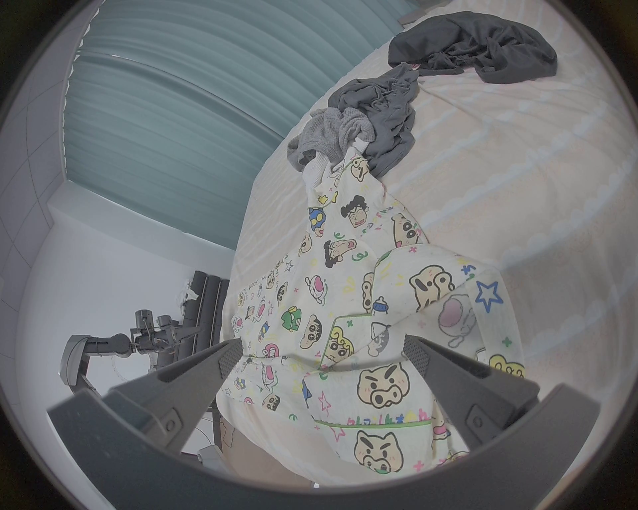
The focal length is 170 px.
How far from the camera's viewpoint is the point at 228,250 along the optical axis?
224.4 centimetres

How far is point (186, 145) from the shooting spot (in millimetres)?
1089

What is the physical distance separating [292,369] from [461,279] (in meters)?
0.249

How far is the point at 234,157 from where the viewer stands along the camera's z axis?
1.297m

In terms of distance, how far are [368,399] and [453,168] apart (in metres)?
0.266

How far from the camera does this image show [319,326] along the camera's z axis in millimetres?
246

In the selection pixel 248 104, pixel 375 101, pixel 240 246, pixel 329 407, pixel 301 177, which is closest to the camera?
pixel 329 407

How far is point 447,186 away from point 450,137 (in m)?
0.086

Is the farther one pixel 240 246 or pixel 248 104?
pixel 248 104

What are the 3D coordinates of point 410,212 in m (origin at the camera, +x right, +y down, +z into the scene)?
(0.115, -0.052, 0.196)

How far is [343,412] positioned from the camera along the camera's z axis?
0.130 m

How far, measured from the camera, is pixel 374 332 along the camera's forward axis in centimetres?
17.4

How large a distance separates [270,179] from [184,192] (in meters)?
1.332

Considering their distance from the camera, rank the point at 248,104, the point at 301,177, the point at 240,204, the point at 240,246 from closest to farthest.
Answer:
the point at 301,177, the point at 240,246, the point at 248,104, the point at 240,204

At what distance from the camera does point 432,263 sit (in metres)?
0.139

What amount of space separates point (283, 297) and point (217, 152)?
1547 millimetres

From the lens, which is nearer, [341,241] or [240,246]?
[341,241]

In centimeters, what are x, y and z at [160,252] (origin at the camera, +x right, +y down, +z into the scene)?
(-183.2, -3.1, 155.9)

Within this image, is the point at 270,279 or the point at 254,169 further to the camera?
the point at 254,169

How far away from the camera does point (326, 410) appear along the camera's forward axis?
0.147 metres

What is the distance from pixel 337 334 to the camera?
192 mm

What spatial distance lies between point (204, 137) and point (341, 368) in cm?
172.2

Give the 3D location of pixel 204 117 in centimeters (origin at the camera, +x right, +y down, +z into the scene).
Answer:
(-87.9, -106.3, 95.0)
